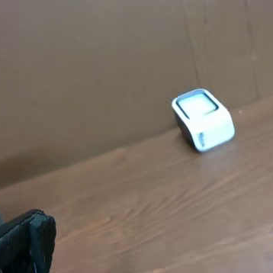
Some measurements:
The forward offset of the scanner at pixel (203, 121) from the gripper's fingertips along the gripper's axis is 38.1 centimeters.
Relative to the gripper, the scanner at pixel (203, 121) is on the right.
